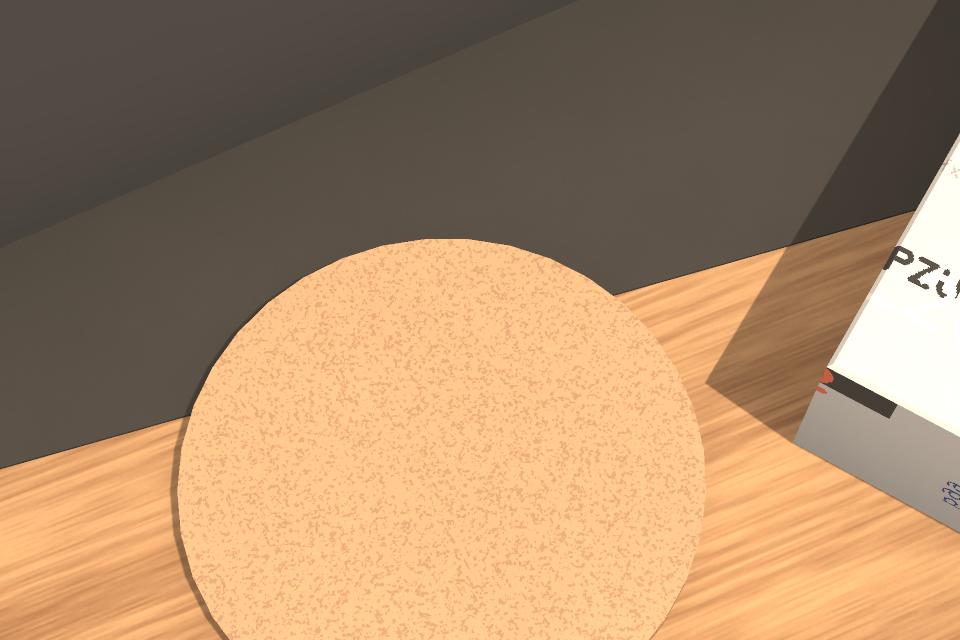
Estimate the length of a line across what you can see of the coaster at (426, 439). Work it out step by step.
Real size ≈ 10.2 cm
Opposite edges: (184, 439), (700, 439)
Size in pixels = 700 − 184 = 516 px
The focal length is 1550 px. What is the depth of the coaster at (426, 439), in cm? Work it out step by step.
Distance = focal length × real size / size in pixels = 1550 × 10.2 / 516 = 30.6 cm
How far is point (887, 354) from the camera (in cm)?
27.7
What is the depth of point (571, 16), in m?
0.357
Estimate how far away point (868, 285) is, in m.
0.326
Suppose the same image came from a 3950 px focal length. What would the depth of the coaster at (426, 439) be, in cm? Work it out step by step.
Distance = focal length × real size / size in pixels = 3950 × 10.2 / 516 = 78.1 cm
